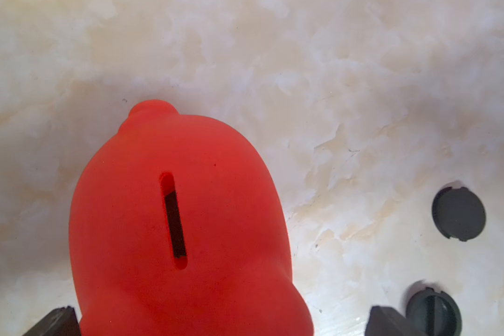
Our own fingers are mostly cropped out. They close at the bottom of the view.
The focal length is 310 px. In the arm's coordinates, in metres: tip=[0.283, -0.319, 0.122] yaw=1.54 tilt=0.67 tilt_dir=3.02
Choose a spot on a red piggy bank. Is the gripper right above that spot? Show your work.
Red piggy bank: pixel (180, 250)
Spot straight below the gripper: (219, 325)
Offset right in the picture ≈ -0.013 m
Offset up in the picture ≈ 0.020 m
Picture right, in the arm's axes = (cos(yaw), sin(yaw)) = (cos(1.54), sin(1.54)) = (0.031, 1.000)
Picture up, in the arm's axes = (-sin(yaw), cos(yaw)) = (-1.000, 0.031)
Move = offset right × picture right + offset up × picture up = -0.013 × (0.031, 1.000) + 0.020 × (-1.000, 0.031) = (-0.020, -0.012) m
Target = tip + move = (0.283, -0.319) + (-0.020, -0.012) = (0.263, -0.331) m
Distance to move = √((-0.020)² + (-0.012)²) = 0.023 m
Lined up (within 0.02 m)? 0.023 ≥ 0.02, so no
